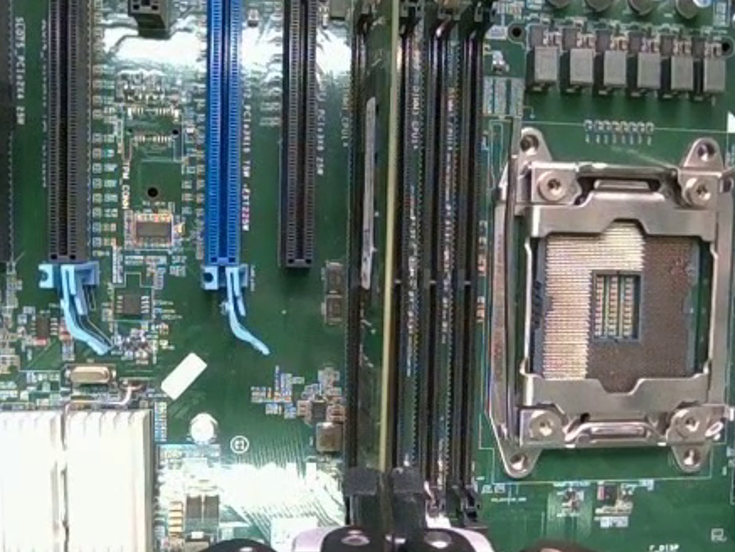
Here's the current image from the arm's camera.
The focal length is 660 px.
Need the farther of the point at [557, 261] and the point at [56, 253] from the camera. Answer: the point at [557, 261]
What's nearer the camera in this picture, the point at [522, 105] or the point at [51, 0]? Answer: the point at [51, 0]
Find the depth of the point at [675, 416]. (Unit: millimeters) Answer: 205 mm
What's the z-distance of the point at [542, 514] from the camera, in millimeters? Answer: 205 mm
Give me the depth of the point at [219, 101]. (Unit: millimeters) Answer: 178 mm
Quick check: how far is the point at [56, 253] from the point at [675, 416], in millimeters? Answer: 186 mm
